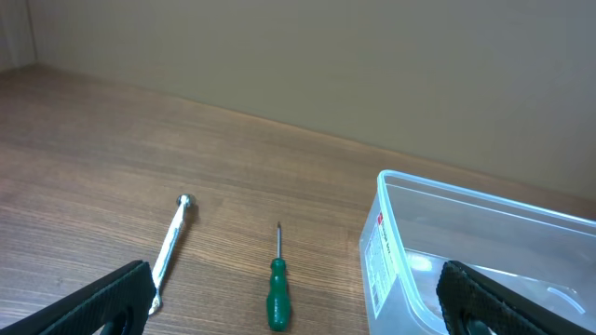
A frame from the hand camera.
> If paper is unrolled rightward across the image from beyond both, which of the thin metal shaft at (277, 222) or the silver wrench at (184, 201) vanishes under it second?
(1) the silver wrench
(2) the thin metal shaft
2
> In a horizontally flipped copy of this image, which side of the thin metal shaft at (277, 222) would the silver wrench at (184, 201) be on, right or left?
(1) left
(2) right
2
